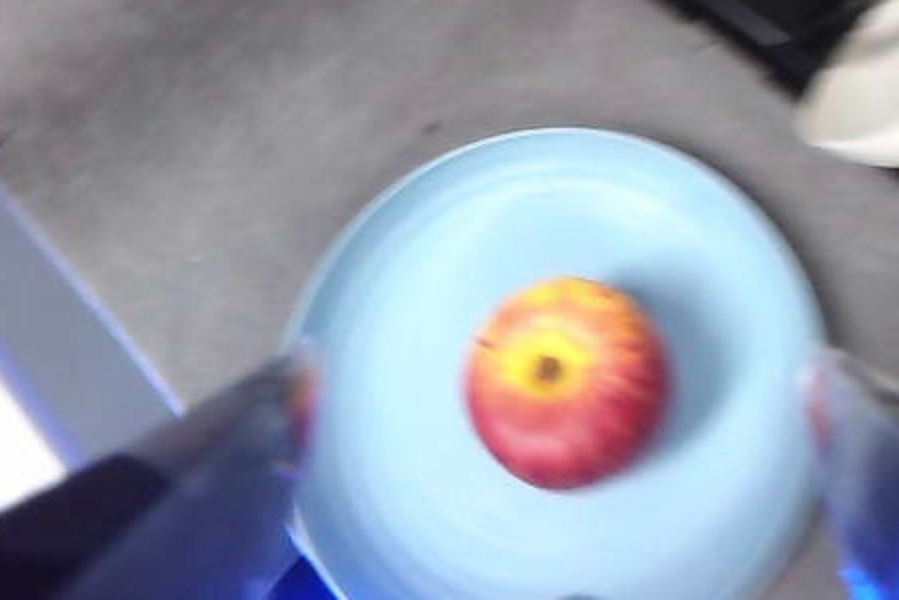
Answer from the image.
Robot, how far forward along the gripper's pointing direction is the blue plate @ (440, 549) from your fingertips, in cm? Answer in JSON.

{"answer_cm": 14.7}

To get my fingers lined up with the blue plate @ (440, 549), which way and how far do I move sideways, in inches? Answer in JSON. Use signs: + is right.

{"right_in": -1.8}

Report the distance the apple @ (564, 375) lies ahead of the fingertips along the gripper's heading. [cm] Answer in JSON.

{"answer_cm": 12.7}

